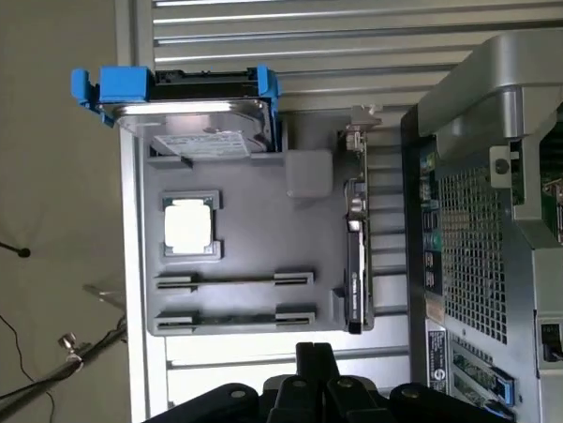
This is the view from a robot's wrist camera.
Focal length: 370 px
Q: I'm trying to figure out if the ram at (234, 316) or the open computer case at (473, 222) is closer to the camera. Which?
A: The open computer case.
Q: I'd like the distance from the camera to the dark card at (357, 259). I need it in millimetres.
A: About 279 millimetres.
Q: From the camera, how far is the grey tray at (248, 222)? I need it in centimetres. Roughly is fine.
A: About 36 centimetres.
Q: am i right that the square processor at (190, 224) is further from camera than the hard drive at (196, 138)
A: Yes.
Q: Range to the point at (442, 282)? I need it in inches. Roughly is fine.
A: About 12 inches.
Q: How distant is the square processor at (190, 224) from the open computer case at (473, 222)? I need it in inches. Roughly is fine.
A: About 9 inches.
